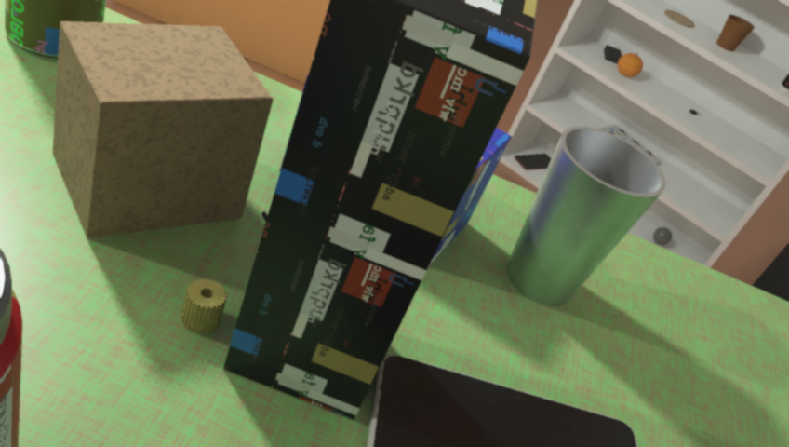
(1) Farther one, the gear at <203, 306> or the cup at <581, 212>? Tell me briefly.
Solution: Probably the cup.
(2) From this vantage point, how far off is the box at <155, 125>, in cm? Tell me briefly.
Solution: Close to 39.6 centimeters.
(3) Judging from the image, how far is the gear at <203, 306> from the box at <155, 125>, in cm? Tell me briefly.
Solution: Somewhere around 9.8 centimeters.
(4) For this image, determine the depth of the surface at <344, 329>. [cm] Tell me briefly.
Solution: 35.4 centimeters from the camera.
